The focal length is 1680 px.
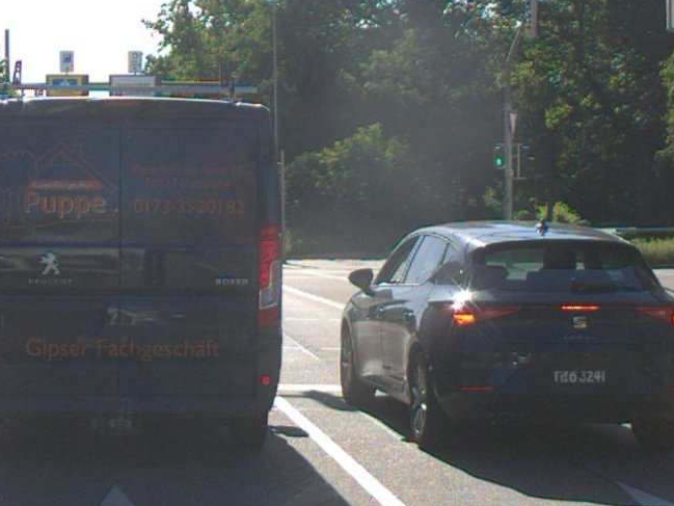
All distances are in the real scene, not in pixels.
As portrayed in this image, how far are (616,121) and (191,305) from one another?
69717 mm

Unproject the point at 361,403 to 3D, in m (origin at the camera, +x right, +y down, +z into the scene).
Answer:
(0.20, 1.16, 13.74)

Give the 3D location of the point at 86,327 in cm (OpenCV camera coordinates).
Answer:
(-150, 43, 997)

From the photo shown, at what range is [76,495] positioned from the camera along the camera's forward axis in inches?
356

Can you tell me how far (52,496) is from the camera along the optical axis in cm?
904

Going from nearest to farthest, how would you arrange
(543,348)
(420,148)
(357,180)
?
1. (543,348)
2. (357,180)
3. (420,148)

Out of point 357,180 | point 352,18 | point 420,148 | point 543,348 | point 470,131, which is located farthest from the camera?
point 352,18

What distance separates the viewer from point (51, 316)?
10148mm

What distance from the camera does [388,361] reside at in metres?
12.5

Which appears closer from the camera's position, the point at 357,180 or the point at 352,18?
the point at 357,180

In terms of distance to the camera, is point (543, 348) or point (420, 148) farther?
point (420, 148)

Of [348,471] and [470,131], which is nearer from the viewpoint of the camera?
[348,471]

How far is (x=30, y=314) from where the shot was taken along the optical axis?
10.1 meters

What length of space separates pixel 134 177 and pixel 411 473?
234cm

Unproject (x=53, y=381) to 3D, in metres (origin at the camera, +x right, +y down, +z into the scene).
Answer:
(-1.72, 0.75, 10.09)

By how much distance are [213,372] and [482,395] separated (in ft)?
5.54

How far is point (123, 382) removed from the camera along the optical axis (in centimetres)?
1013

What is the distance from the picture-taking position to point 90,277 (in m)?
10.1

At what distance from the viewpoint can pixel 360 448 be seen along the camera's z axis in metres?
11.0

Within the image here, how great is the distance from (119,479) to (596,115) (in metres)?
71.8

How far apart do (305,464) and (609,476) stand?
1780mm

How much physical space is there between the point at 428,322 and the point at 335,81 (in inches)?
2171

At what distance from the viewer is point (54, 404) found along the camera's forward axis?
32.8 ft
